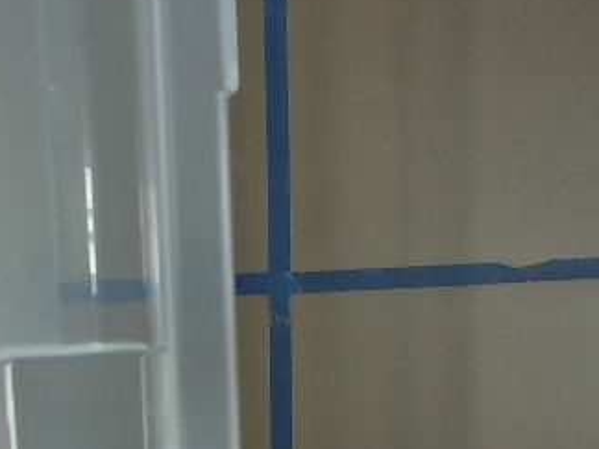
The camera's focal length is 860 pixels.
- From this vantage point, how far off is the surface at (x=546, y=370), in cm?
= 41.6
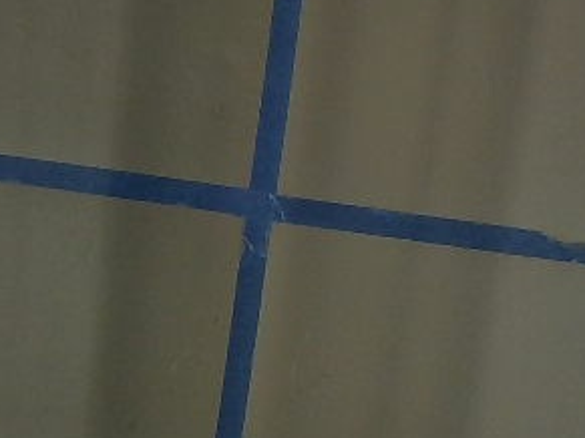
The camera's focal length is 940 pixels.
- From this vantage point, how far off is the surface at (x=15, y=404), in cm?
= 35.5
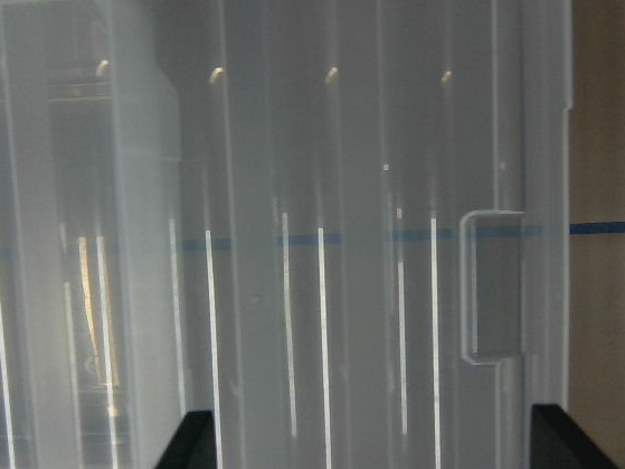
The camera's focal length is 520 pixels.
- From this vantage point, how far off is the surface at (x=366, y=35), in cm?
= 45.6
